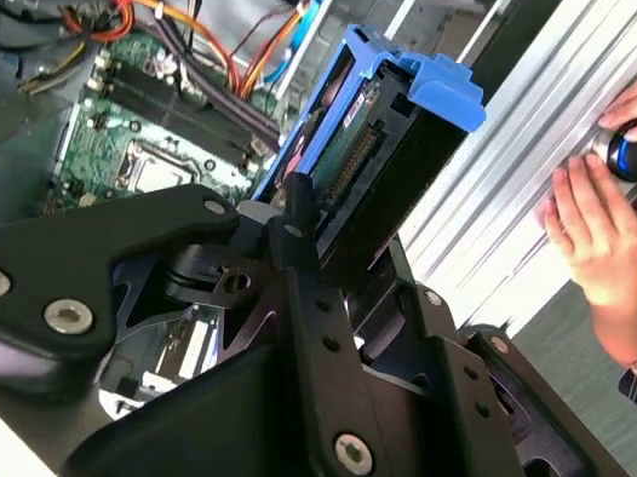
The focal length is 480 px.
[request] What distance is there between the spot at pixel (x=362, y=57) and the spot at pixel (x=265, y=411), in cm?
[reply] ~11.4 cm
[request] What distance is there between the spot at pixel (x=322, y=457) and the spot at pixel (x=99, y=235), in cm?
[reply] ~5.4 cm
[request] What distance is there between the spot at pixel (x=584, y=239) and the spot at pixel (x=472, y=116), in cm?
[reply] ~40.6 cm
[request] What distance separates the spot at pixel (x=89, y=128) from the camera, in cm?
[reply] Its depth is about 43.0 cm.
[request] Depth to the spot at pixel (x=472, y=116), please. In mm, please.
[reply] Around 117 mm.
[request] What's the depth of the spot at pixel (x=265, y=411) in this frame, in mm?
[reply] The spot at pixel (x=265, y=411) sits about 72 mm away.
